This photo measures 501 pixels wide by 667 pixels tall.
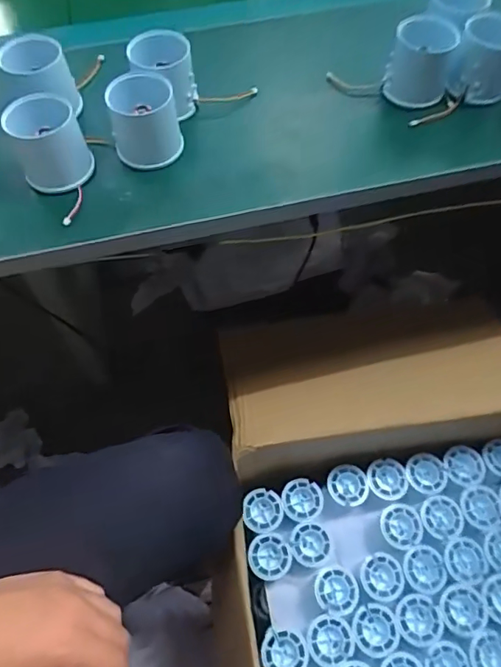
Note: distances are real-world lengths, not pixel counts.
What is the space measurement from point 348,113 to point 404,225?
0.819 m

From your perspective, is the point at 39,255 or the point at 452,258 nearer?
the point at 39,255

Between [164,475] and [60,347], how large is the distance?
0.656m

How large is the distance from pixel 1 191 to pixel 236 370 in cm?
36.0

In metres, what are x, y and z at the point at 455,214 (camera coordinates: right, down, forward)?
(0.472, -0.274, 1.158)

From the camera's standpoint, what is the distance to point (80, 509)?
438 millimetres

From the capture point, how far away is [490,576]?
643 millimetres

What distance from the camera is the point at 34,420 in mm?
1057

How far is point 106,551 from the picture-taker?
0.420m

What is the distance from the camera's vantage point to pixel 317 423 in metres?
0.621

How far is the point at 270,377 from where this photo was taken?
0.665 metres

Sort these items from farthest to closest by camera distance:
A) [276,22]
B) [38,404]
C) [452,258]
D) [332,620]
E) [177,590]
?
[452,258] → [38,404] → [177,590] → [332,620] → [276,22]

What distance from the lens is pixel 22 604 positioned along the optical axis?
349mm

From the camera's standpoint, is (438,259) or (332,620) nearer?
(332,620)

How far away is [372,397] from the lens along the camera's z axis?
64.5 centimetres

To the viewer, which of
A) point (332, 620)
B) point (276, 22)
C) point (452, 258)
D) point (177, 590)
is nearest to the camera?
point (276, 22)

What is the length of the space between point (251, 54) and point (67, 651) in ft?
1.989

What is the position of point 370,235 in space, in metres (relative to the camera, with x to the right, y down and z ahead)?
(0.296, -0.241, 1.244)

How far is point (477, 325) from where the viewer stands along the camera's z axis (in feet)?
2.311

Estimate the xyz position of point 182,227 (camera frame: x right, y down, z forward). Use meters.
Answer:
(-0.053, -0.082, 0.388)

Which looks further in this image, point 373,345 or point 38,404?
point 38,404

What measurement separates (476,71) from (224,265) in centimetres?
83.2

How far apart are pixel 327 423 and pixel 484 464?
0.270 meters
